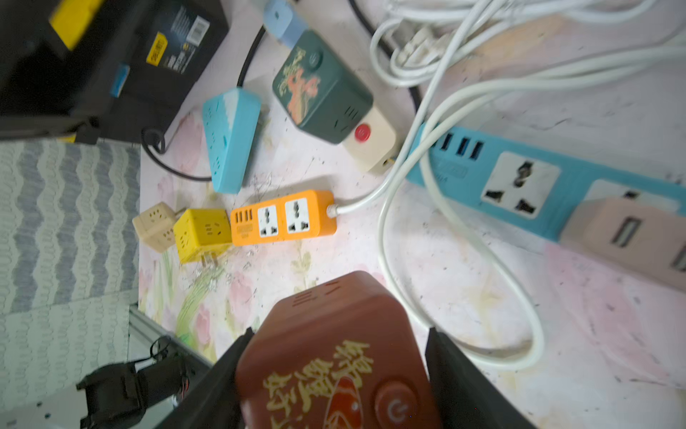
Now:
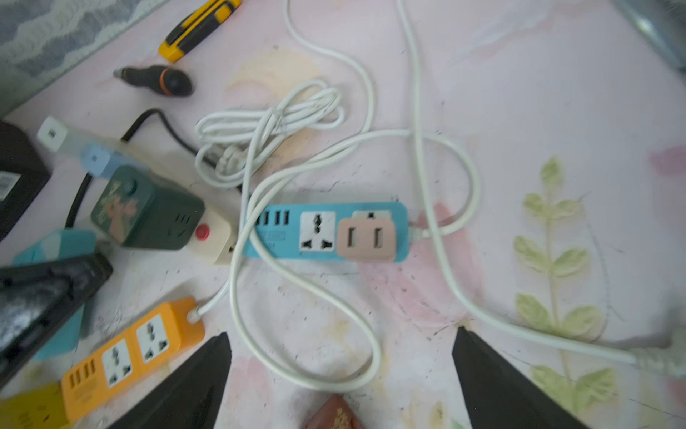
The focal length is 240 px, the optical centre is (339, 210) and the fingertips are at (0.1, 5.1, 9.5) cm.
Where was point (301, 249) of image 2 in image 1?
[483, 199]
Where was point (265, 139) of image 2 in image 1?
[479, 26]
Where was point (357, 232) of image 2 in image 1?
[643, 229]
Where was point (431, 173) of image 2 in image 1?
out of view
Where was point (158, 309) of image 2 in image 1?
[305, 192]
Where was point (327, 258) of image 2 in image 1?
[516, 223]
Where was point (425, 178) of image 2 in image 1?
out of view
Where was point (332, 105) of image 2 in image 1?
out of view
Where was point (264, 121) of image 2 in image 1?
out of view
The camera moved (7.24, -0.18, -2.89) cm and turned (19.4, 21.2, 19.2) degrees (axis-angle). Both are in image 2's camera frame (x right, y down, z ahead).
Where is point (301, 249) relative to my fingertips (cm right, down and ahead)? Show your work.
Same point in image 1: (483, 199)
Lens distortion: small
Without the rotation = (483, 199) rotated by (-19.4, -21.2, -19.2) degrees = (385, 249)
Parallax in x = 385 - 301 = 84 px
Pixels from centre = 385 - 339 = 46 px
Depth = (focal length * move right - pixels from centre * move ahead) / parallax = (240 * 7.24 - 46 * (-2.89)) / 84 = (1737.6 - (-132.94)) / 84 = 1870.54 / 84 = 22.3 cm
Right of the camera ~ -3.5 cm
Down from the camera ~ 3.4 cm
Offset = (right, down, depth) - fingertips = (-3.5, 3.4, 22.3) - (0.1, 5.1, 9.5) = (-3.6, -1.7, 12.8) cm
Would the fingertips close on that exact spot? no
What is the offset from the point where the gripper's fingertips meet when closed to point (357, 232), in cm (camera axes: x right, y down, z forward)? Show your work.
Same point in image 1: (643, 229)
Lens distortion: small
Without the rotation = (643, 229) rotated by (-19.4, -21.2, -19.2) degrees = (488, 232)
Parallax in x = 488 - 357 = 131 px
Pixels from centre = 488 - 339 = 149 px
Depth = (focal length * move right - pixels from centre * move ahead) / parallax = (240 * 7.24 - 149 * (-2.89)) / 131 = (1737.6 - (-430.61)) / 131 = 2168.21 / 131 = 16.6 cm
Right of the camera = (x - centre x) * depth / focal length = (357 - 339) * 16.6 / 240 = 1.2 cm
Down from the camera = (y - centre y) * depth / focal length = (232 - 210) * 16.6 / 240 = 1.5 cm
Offset = (right, down, depth) - fingertips = (1.2, 1.5, 16.6) - (0.1, 5.1, 9.5) = (1.1, -3.6, 7.1) cm
Would the fingertips close on that exact spot? no
